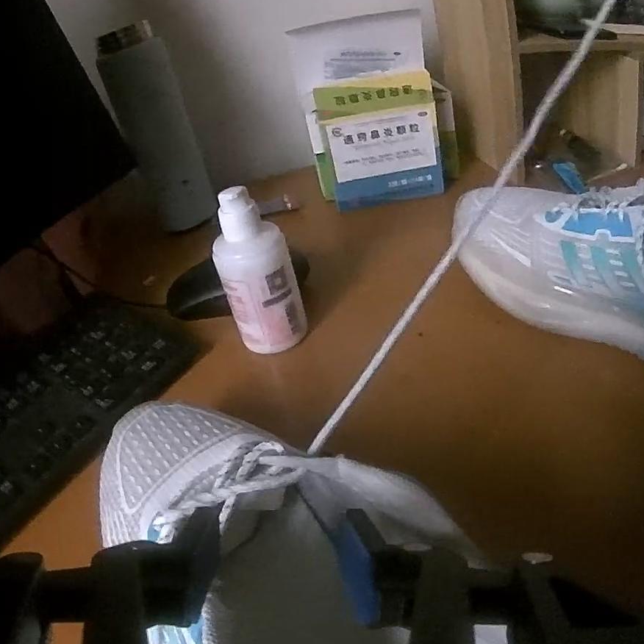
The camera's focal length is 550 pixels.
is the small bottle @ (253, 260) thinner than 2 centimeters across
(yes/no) No.
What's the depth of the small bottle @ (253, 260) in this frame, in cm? 30.7
